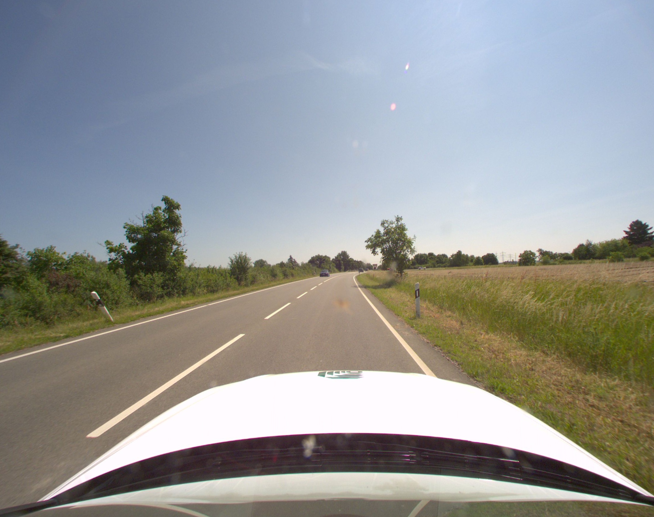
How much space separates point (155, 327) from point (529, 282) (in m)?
11.0

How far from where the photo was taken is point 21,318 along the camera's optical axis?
8.50 m

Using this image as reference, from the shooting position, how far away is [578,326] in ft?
13.8

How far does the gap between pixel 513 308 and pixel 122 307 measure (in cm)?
1280

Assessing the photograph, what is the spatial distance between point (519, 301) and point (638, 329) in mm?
2214

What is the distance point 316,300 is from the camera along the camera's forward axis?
13.1m

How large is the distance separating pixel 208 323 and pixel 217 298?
7.49 metres

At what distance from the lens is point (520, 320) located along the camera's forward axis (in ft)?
18.8

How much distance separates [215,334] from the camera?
21.5 ft

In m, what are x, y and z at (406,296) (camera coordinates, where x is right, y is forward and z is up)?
(4.22, 14.23, -2.00)

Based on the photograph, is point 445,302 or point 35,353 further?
point 445,302

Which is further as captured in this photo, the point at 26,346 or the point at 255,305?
the point at 255,305

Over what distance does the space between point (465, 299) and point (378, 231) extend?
16.5 m

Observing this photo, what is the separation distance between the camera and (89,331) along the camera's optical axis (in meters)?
7.19

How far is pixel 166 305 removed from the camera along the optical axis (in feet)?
40.4

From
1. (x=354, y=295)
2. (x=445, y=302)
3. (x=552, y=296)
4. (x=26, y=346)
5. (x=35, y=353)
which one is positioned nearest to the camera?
(x=35, y=353)

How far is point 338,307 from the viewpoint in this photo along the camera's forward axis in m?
10.7

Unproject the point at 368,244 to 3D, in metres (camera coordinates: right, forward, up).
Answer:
(3.74, 24.05, 1.19)

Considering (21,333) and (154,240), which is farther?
(154,240)

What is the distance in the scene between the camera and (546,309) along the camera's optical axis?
5.10 meters

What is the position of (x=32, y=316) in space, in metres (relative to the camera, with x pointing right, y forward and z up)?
(-9.23, 8.88, -1.80)

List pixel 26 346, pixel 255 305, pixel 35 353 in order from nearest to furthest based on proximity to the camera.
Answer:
pixel 35 353 → pixel 26 346 → pixel 255 305

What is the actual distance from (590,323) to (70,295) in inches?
570
